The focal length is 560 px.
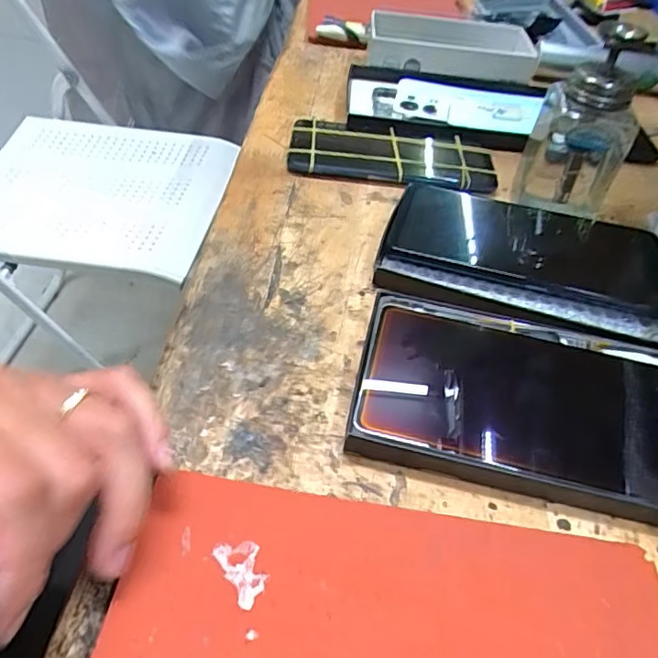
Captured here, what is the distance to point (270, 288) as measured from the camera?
1.071 feet

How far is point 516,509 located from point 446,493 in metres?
0.030

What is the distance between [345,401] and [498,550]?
94mm

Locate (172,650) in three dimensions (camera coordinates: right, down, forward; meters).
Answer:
(-0.053, 0.109, 0.190)

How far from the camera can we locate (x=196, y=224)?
815mm

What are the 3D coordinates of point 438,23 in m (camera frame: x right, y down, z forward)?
(0.097, -0.272, 0.498)

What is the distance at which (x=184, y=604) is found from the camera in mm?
200

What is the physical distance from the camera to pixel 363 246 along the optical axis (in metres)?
0.360

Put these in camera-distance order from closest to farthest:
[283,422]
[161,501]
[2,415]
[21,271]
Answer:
1. [2,415]
2. [161,501]
3. [283,422]
4. [21,271]

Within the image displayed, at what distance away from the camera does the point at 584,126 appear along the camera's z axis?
0.326 meters

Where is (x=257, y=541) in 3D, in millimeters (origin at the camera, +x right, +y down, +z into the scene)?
(-28, 83, 219)

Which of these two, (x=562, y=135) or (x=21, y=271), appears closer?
(x=562, y=135)

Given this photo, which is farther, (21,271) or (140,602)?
(21,271)

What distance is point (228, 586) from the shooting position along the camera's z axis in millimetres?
207

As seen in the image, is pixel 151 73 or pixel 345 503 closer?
pixel 345 503

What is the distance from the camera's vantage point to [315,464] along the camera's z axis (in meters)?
0.249

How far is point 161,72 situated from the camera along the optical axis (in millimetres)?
968

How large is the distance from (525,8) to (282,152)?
34.4cm

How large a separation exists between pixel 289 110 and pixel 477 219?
0.654 ft

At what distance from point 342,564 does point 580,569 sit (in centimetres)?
9.5

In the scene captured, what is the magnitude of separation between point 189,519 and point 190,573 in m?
0.020

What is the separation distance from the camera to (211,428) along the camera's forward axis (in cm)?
25.5

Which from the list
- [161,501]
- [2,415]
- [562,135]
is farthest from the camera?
[562,135]
